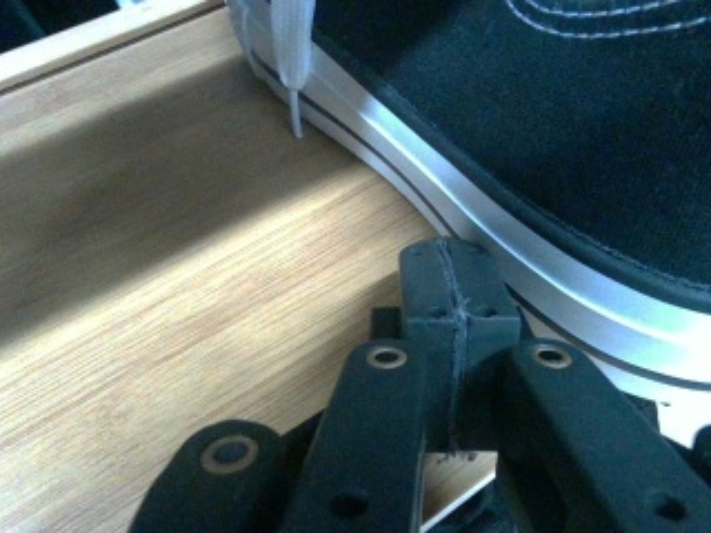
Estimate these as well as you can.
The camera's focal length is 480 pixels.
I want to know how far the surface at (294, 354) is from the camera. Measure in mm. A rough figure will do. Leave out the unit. 116
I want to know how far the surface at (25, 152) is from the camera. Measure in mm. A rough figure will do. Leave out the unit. 173
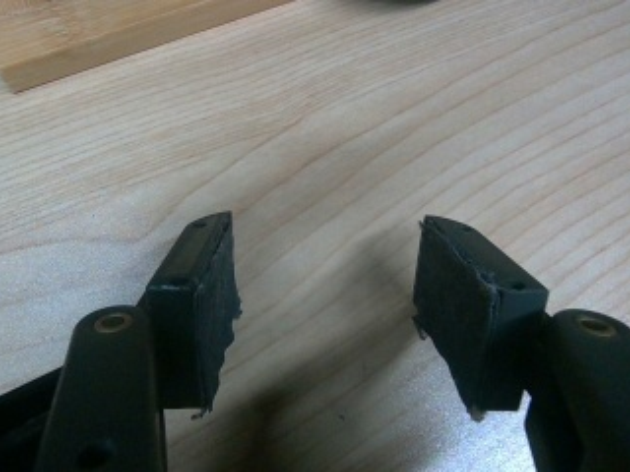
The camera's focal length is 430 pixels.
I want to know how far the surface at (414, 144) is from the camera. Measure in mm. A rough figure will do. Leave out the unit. 131
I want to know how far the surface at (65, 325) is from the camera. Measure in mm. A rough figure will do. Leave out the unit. 100
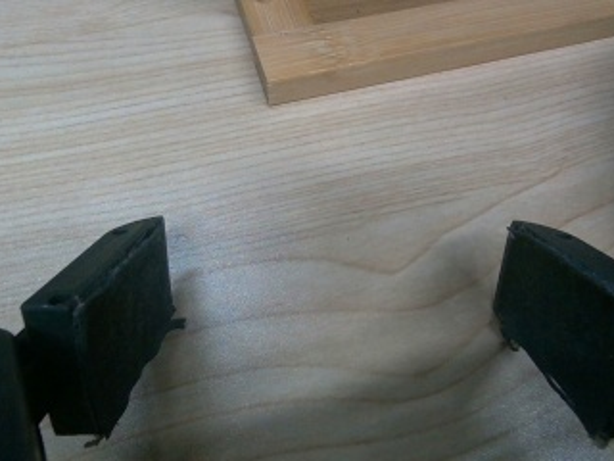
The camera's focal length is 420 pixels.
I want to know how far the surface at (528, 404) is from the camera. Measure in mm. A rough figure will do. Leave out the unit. 93
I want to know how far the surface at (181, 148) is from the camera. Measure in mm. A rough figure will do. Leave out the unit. 121
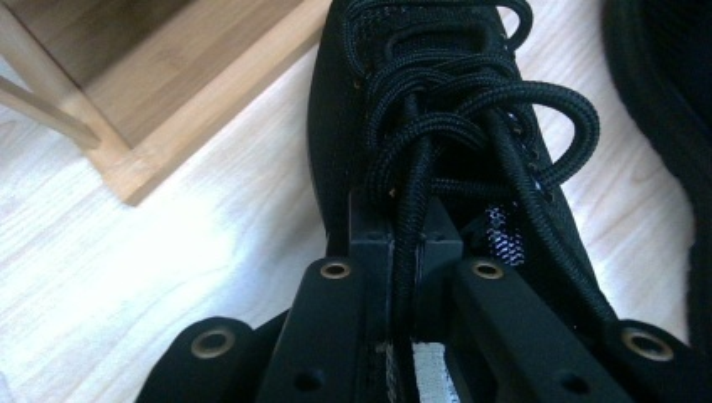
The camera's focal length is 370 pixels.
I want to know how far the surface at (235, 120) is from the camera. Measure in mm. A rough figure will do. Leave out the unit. 206
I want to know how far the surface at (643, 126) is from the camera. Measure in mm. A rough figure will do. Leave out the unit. 183
